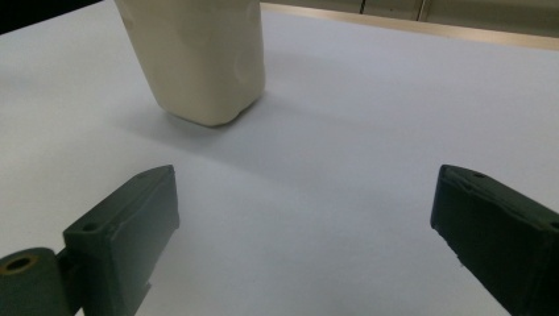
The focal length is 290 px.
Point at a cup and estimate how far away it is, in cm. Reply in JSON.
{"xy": [199, 55], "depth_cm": 19.0}
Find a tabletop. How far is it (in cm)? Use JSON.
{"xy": [369, 132], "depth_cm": 22.7}
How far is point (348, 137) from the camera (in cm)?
22.4
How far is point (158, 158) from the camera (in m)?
0.22
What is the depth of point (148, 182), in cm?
8.1
